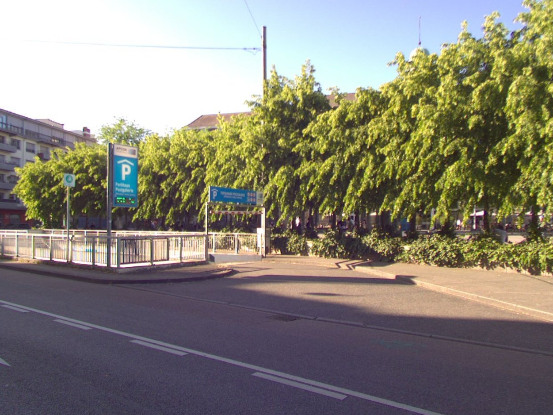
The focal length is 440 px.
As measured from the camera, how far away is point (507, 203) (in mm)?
14089

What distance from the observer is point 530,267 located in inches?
529

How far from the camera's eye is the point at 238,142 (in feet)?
75.3

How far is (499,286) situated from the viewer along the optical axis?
11.0 m

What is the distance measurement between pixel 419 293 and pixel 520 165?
525 cm

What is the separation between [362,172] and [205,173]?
474 inches

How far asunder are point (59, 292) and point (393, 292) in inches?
310

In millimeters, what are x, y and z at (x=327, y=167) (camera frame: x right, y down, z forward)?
(1937, -1480, 17478)

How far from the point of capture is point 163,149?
95.9 ft

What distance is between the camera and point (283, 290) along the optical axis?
1084 centimetres

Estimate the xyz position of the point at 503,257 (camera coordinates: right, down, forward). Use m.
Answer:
(6.52, 1.42, 13.74)

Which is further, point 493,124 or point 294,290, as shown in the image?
point 493,124

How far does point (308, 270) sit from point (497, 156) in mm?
6474

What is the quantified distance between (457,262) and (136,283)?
33.2 ft

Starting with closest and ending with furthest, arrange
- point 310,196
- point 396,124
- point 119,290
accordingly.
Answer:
point 119,290
point 396,124
point 310,196

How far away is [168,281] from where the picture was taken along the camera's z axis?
1167cm

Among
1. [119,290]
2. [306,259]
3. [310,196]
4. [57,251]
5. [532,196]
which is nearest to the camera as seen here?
[119,290]

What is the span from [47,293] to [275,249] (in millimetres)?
12912

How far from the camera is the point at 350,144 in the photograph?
17105 millimetres

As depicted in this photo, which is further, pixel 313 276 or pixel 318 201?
pixel 318 201

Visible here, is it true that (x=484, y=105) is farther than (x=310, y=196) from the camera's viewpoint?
No

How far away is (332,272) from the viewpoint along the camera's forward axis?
14423mm

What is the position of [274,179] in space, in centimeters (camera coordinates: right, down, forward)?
(-12, -122, 2024)
